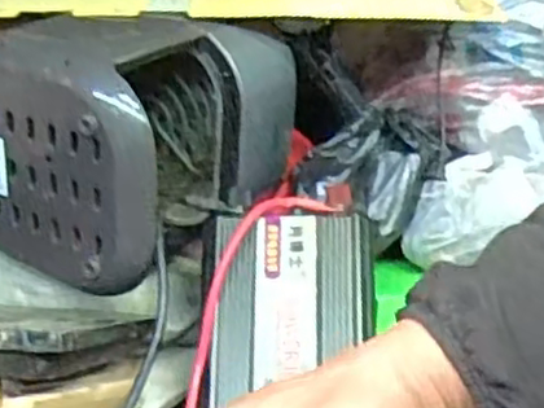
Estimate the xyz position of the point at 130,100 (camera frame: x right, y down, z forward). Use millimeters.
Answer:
(-135, -99, 853)

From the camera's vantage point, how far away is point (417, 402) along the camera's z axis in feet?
1.130

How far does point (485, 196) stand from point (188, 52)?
0.372 m

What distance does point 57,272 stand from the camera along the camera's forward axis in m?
0.943

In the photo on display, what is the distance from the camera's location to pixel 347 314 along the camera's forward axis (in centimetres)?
93.8

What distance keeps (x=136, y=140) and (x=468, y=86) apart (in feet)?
1.456

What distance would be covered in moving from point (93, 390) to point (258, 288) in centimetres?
19.7

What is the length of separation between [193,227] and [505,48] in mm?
417

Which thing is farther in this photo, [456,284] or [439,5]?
[439,5]

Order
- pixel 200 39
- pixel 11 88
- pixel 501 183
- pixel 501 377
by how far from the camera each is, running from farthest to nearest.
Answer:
pixel 501 183 > pixel 200 39 > pixel 11 88 > pixel 501 377

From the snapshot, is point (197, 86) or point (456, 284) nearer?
point (456, 284)

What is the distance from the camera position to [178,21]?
0.975 metres

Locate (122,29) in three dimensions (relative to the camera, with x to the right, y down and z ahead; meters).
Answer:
(-0.160, -0.187, 0.960)

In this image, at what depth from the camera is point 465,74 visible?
43.56 inches

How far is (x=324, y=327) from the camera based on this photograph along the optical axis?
92.8 centimetres

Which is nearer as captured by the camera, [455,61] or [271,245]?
[271,245]

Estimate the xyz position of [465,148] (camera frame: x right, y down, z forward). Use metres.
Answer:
(0.234, -0.067, 1.115)

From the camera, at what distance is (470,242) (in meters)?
1.027

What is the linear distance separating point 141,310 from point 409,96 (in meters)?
0.422

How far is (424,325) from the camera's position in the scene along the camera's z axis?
373mm

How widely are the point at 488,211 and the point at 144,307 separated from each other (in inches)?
15.84

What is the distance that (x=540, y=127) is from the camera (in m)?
1.090

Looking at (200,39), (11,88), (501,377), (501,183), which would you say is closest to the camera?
(501,377)
